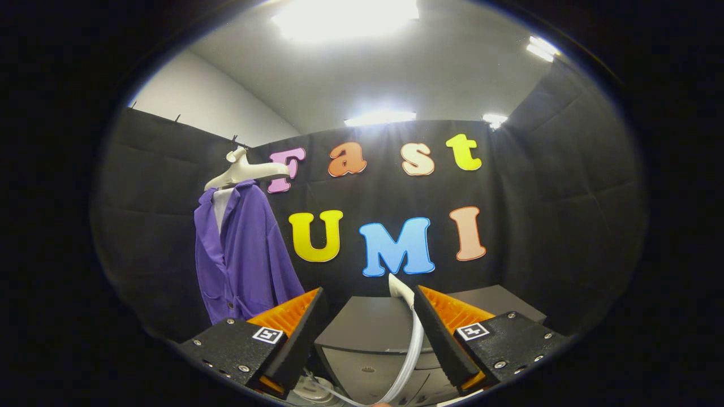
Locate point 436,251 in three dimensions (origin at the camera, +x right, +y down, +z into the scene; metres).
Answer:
(0.322, 0.223, 0.819)

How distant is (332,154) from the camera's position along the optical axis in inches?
42.22

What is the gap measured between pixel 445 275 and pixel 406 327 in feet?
1.656

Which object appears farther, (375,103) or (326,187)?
(375,103)

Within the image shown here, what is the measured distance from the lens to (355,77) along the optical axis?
6.321ft

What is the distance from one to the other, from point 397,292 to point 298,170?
3.086 feet

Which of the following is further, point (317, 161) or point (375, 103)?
point (375, 103)

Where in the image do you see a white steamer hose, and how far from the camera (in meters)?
(412, 345), 0.269 meters

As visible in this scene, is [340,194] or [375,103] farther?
[375,103]

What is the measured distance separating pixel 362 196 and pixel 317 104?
8.661 feet

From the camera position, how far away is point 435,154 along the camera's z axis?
937 millimetres

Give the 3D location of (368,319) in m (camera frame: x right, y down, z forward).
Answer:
(0.000, 0.335, 0.420)

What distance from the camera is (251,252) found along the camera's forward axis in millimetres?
369

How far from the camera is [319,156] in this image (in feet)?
3.540

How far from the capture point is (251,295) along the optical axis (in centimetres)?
33.9

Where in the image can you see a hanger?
(246, 169)

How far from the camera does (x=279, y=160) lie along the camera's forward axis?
1.068 metres

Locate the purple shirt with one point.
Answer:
(243, 254)

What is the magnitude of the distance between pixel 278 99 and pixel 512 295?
140.41 inches

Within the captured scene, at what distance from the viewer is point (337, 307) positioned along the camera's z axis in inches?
32.89
